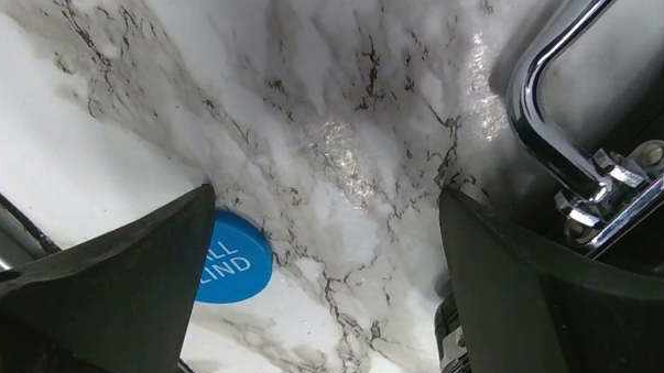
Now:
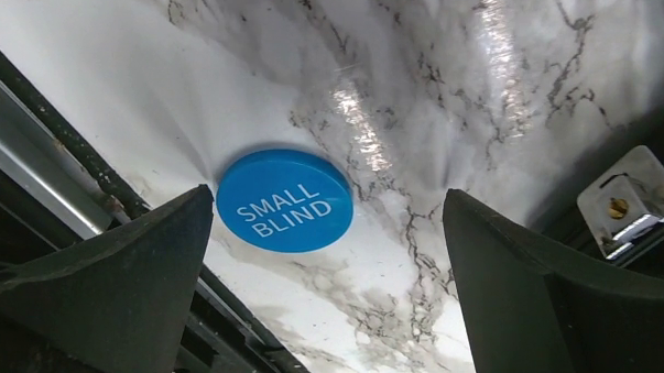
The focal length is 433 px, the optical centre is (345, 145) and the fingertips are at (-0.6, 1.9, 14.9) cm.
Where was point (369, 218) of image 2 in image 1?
[289, 281]
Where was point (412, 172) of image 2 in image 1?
[322, 242]
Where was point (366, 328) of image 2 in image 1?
out of view
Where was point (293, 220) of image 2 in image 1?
[215, 273]
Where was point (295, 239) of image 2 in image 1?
[218, 291]
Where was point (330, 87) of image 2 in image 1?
[239, 170]
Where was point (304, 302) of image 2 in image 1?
[238, 356]
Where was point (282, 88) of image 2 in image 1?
[195, 170]
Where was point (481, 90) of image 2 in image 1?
[374, 174]
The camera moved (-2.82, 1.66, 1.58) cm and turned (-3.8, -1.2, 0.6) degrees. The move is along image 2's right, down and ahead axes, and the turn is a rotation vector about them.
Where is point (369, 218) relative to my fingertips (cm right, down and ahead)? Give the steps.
In image 1: (289, 281)
Lens distortion: small
Without the rotation = (289, 281) rotated by (3.8, 1.2, -0.6) degrees = (300, 250)
Disparity in x = 300 - 369 = -69 px
Pixels from centre = 300 - 345 = -45 px
Depth = (focal length · move right - pixels from centre · move ahead) / disparity = (433 · (-2.82) - (-45) · 1.58) / (-69) = (-1221.06 - (-71.1)) / (-69) = -1149.96 / (-69) = 16.7 cm
Right of the camera = (x - centre x) · depth / focal length = (369 - 345) · 16.7 / 433 = 0.9 cm
Down from the camera = (y - centre y) · depth / focal length = (218 - 145) · 16.7 / 433 = 2.8 cm
From the fingertips = (right, down, depth) - fingertips = (0.9, 2.8, 16.7) - (-0.6, 1.9, 14.9) = (1.5, 0.9, 1.8) cm
Is that point where the fingertips would close? no
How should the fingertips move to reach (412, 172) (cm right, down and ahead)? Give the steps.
In image 1: (322, 242)
Lens distortion: small
Without the rotation = (322, 242) rotated by (3.8, 1.2, -0.6) degrees = (332, 212)
Disparity in x = 332 - 412 = -80 px
Pixels from centre = 332 - 345 = -13 px
Depth = (focal length · move right - pixels from centre · move ahead) / disparity = (433 · (-2.82) - (-13) · 1.58) / (-80) = (-1221.06 - (-20.54)) / (-80) = -1200.52 / (-80) = 15.0 cm
Right of the camera = (x - centre x) · depth / focal length = (412 - 345) · 15.0 / 433 = 2.3 cm
Down from the camera = (y - centre y) · depth / focal length = (172 - 145) · 15.0 / 433 = 0.9 cm
From the fingertips = (right, down, depth) - fingertips = (2.3, 0.9, 15.0) - (-0.6, 1.9, 14.9) = (2.9, -1.0, 0.1) cm
Is that point where the fingertips would close? maybe
